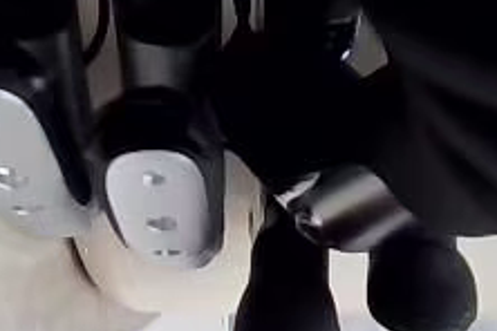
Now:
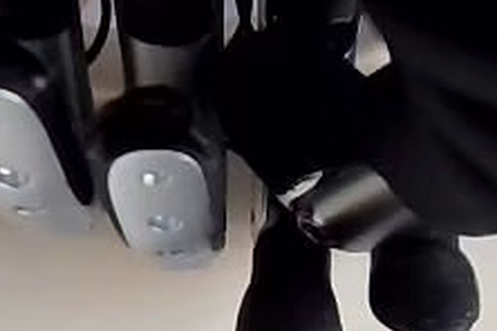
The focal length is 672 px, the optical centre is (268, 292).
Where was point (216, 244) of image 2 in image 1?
on the gripper
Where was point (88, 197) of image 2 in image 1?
on the gripper
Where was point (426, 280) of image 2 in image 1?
on the gripper
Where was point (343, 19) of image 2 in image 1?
on the gripper
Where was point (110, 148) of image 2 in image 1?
on the gripper
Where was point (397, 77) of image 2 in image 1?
on the gripper
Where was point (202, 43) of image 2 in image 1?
on the gripper
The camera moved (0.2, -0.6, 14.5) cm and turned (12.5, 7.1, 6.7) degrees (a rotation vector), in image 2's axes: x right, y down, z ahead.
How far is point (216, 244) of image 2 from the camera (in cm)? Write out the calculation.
Match in image 1: it moves with the camera, so can't triangulate
Estimated depth ≈ 11.8 cm
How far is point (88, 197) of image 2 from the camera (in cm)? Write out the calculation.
Match in image 1: it moves with the camera, so can't triangulate
Estimated depth ≈ 11.5 cm
